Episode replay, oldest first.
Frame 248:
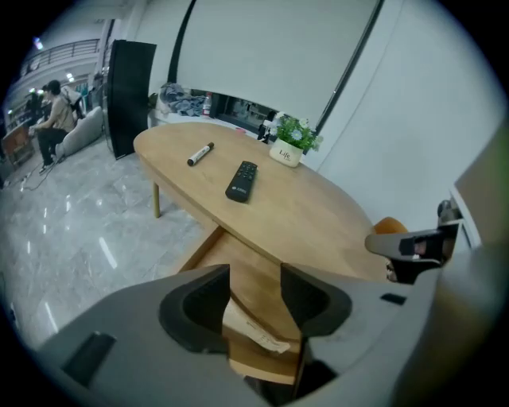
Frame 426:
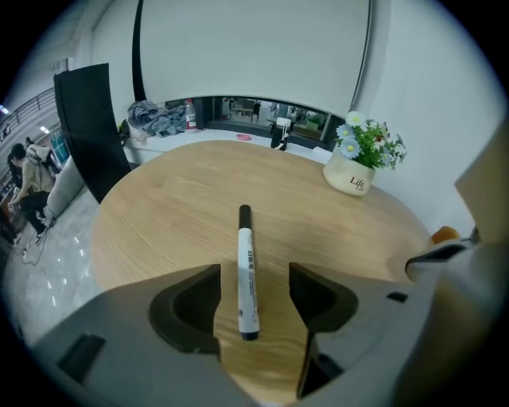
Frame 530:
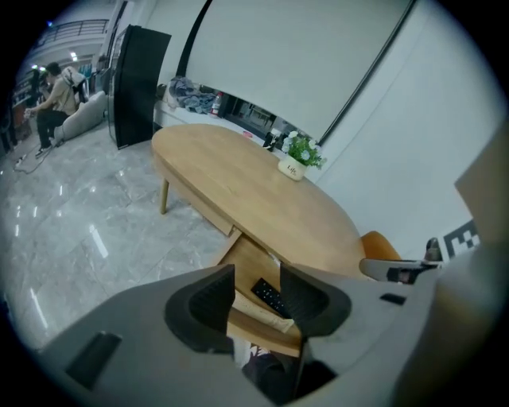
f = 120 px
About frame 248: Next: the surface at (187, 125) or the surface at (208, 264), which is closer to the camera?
the surface at (208, 264)

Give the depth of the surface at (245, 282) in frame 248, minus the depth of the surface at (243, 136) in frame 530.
-40.5cm

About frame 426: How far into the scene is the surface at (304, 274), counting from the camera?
6.9cm

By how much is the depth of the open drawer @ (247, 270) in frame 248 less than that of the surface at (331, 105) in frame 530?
30.0cm

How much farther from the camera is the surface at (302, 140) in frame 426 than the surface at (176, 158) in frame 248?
46.4cm

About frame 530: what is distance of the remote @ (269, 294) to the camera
26.4cm

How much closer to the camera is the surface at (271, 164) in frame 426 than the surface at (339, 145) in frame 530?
25.0cm

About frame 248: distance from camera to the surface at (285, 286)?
8.9cm

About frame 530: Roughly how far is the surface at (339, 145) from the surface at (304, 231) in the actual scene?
57.2cm

